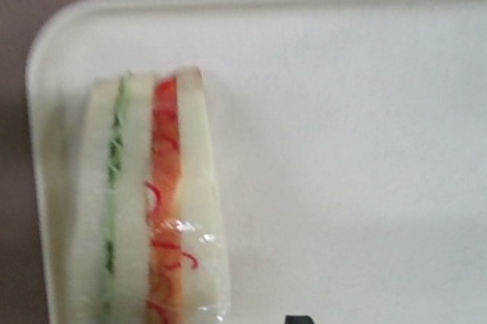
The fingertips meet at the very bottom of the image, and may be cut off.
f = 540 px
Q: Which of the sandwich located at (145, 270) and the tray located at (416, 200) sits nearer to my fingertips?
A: sandwich
